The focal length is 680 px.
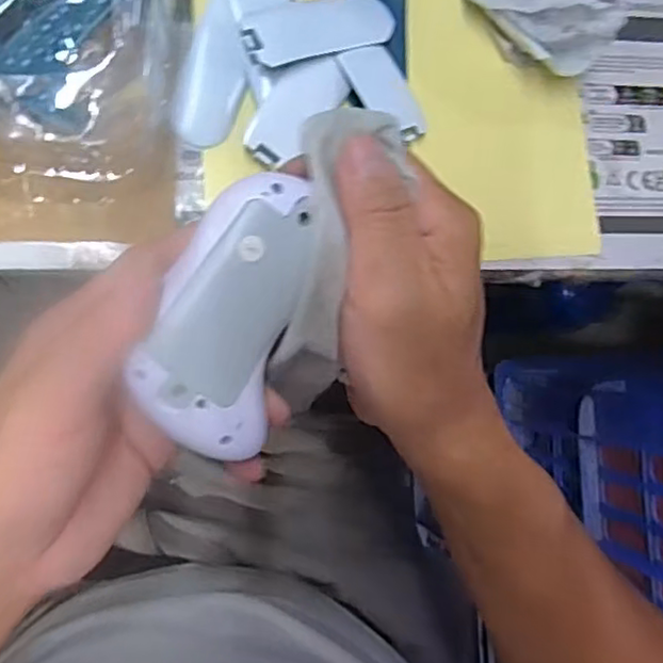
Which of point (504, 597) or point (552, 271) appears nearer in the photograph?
point (504, 597)

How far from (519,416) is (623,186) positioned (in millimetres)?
368

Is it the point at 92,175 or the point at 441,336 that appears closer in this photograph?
the point at 441,336

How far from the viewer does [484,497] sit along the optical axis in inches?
11.48

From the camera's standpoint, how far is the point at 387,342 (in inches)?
10.26

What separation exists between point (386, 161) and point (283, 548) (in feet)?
0.959

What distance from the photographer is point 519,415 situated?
0.722 metres

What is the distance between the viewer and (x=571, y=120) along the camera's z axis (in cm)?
38.5

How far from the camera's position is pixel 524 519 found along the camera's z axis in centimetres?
29.8

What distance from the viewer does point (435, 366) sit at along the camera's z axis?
26.5 cm

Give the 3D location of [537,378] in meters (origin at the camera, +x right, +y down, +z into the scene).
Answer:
(0.205, 0.045, 0.735)

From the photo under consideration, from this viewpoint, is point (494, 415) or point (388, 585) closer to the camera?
point (494, 415)

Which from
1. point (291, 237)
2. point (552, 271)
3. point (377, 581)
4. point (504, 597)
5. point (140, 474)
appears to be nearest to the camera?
point (291, 237)

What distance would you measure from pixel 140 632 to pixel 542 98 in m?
0.347

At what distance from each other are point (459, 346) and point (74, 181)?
0.622 feet

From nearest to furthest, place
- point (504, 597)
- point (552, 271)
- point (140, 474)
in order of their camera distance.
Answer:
point (140, 474), point (504, 597), point (552, 271)

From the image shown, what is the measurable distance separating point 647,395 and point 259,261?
440 mm

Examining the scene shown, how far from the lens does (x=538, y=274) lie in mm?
382

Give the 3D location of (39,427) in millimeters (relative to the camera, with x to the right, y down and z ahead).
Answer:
(-100, 33, 227)

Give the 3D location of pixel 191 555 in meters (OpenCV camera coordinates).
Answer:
(-0.091, 0.142, 0.442)

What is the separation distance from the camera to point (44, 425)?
22.8cm

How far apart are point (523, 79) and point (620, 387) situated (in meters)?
0.329

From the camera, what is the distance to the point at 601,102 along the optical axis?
0.391 m
